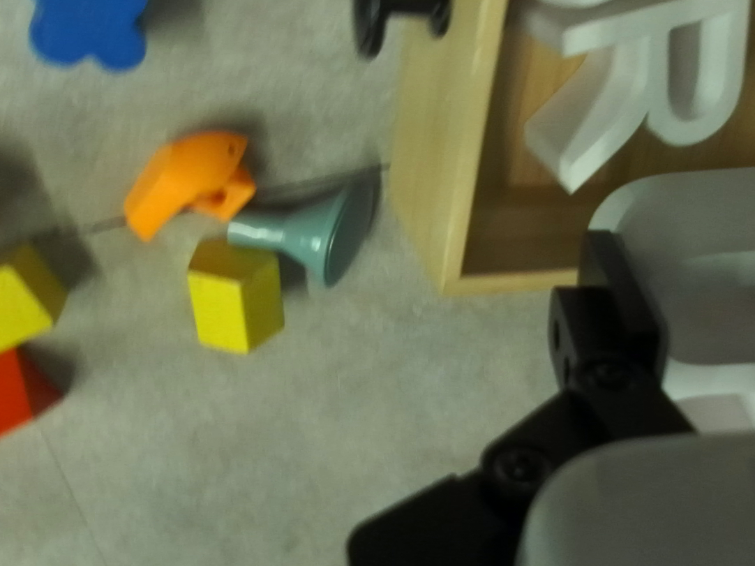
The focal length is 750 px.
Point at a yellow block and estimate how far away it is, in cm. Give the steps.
Pixel: (234, 294)
Edges: (230, 244), (240, 353)
Span in pixels = √((240 − 230)² + (353 − 244)²) = 109 px
Real span ≈ 5.1 cm
Depth = focal length × real span / span in pixels = 750 × 5.1 / 109 = 35.1 cm
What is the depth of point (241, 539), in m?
0.468
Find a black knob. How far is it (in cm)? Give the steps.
Pixel: (370, 2)
Edges: (352, 0), (451, 0)
Span in pixels = 451 − 352 = 99 px
Real span ≈ 2.8 cm
Depth = focal length × real span / span in pixels = 750 × 2.8 / 99 = 21.2 cm
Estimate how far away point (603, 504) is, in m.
0.075
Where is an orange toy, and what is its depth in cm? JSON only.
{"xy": [188, 181], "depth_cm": 30.9}
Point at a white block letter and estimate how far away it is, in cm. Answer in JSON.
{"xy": [749, 258], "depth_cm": 14.5}
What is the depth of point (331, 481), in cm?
46.9
